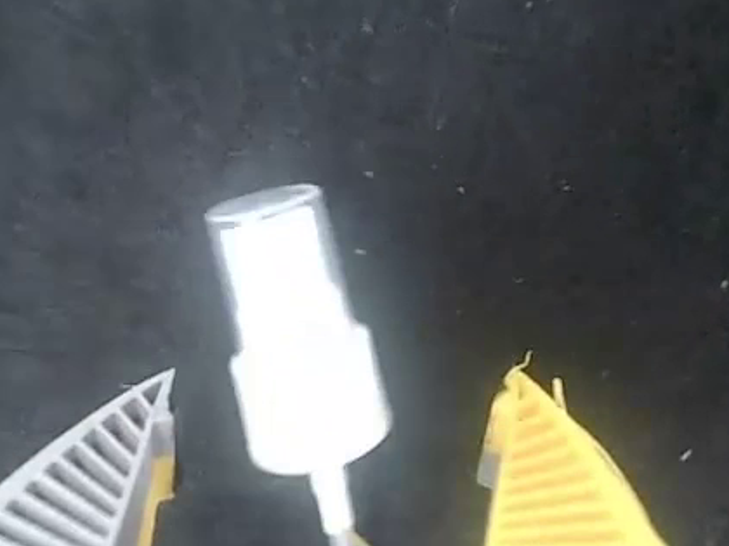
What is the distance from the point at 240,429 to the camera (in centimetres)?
14.5

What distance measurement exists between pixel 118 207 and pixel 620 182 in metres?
0.083

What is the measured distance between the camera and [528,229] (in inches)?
5.35

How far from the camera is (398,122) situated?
0.128 meters

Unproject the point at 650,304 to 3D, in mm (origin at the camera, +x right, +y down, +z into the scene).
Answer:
(48, 5, 141)

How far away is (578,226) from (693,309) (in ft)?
0.083

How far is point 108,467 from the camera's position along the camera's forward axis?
0.331 ft

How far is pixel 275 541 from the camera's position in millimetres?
152

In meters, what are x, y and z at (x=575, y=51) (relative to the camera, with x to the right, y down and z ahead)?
(0.032, -0.034, 0.128)

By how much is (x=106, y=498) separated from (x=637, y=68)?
10.1 centimetres

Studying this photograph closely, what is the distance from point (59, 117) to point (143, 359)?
4.5 cm

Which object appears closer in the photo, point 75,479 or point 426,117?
point 75,479

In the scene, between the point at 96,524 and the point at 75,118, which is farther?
the point at 75,118

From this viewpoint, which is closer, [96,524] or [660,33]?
[96,524]

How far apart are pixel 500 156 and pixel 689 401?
57mm

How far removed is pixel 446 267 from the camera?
13.7 centimetres

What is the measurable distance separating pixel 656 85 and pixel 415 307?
2.02 inches

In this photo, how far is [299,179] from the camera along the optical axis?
5.15 inches

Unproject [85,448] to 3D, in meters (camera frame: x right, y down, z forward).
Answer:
(-0.037, 0.024, 0.102)

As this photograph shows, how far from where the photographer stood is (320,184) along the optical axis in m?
0.131

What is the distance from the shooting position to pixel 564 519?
0.338ft
